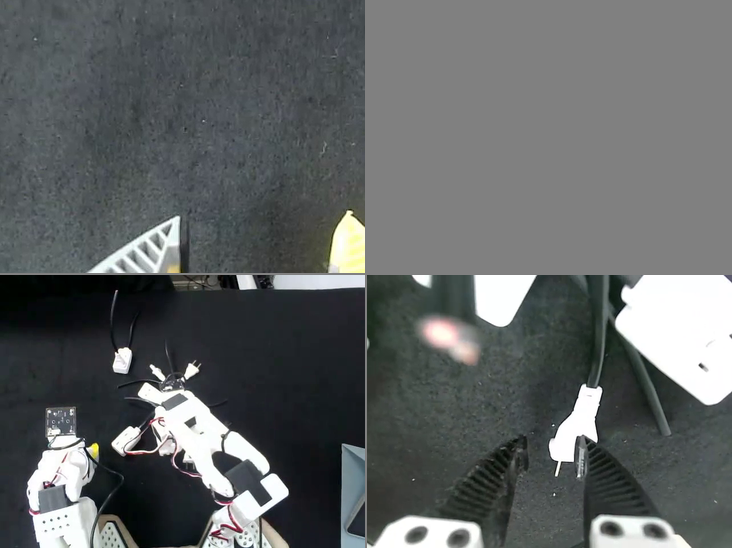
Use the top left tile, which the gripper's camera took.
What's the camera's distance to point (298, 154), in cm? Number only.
16.0
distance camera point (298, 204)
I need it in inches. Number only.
6.2
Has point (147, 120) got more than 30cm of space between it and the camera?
No
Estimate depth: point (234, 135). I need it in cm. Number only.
16.6
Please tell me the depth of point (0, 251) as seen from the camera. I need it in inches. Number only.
6.7
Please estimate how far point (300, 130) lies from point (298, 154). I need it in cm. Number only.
0.9
